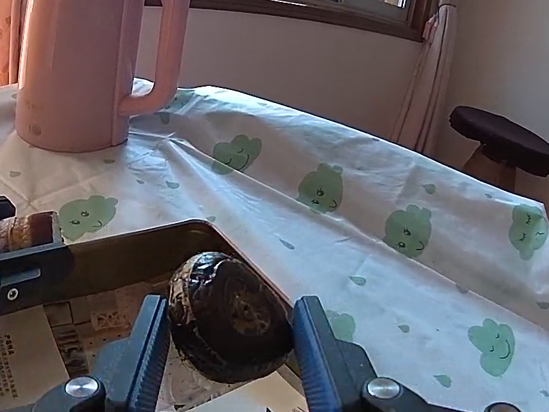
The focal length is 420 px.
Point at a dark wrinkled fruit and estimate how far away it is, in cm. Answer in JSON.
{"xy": [228, 321], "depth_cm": 10.9}
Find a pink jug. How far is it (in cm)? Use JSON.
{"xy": [84, 7], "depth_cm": 36.2}
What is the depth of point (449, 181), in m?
0.368
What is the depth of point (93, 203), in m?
0.347
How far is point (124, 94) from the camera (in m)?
0.433
